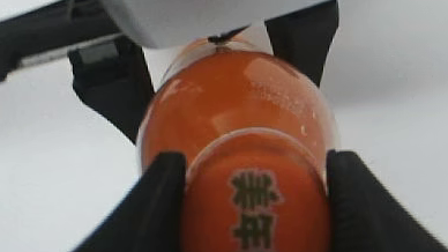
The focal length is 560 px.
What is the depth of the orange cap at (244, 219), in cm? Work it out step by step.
Physical span ~ 2.7 cm
Endpoints: (183, 219), (329, 219)
Span in pixels = 329 - 183 = 146 px
Distance from the camera = focal length * physical span / span in pixels = 560 * 2.7 / 146 = 10.4 cm
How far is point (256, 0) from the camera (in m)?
0.137
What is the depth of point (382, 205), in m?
0.094
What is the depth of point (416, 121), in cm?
35.4
